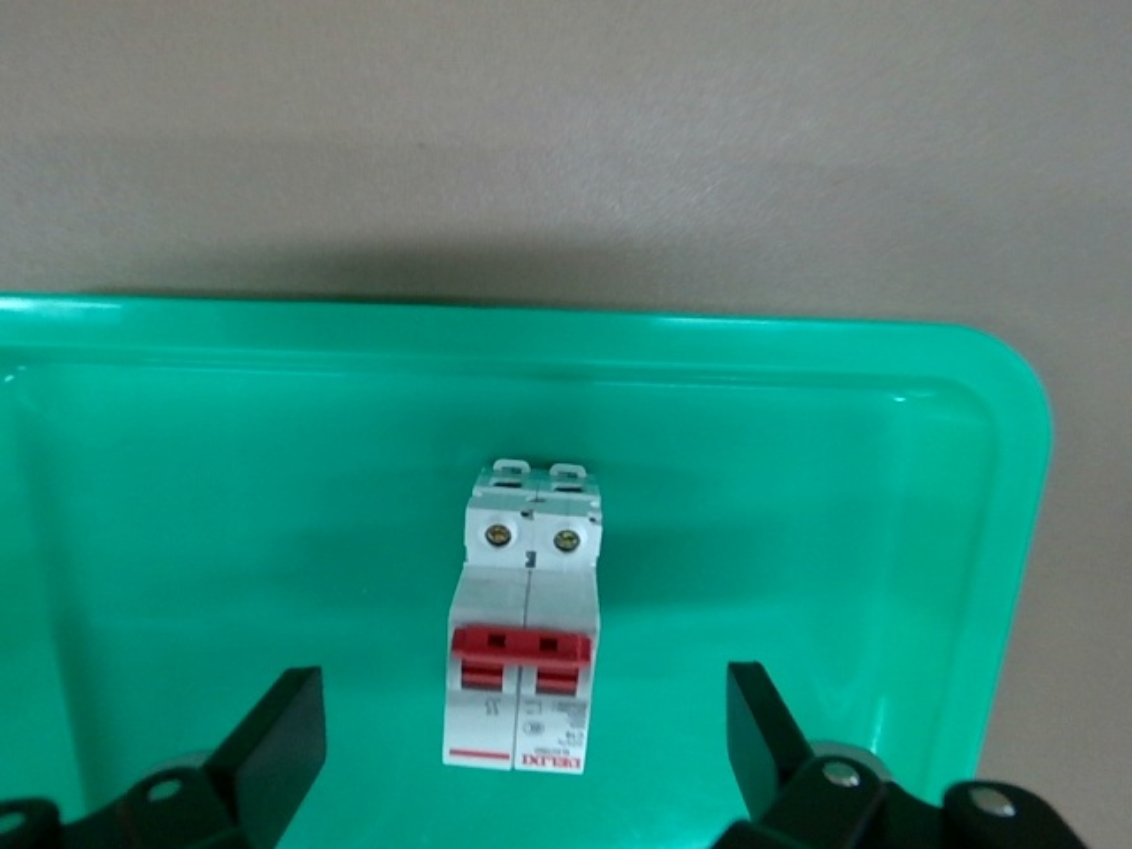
est. length of the breaker (millimeters): 82
the breaker measured width (millimeters): 35
the breaker depth (from camera) (millimeters): 166
